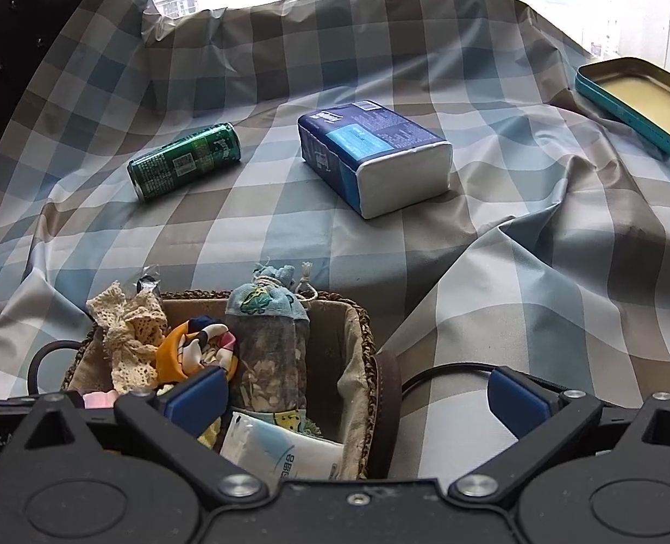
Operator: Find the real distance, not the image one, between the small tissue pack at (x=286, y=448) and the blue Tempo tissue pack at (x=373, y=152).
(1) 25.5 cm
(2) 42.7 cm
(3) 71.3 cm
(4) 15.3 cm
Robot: 1
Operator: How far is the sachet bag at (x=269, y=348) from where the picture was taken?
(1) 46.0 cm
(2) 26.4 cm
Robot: 2
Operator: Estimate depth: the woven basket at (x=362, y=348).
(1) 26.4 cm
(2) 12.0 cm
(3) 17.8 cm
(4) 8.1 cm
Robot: 1
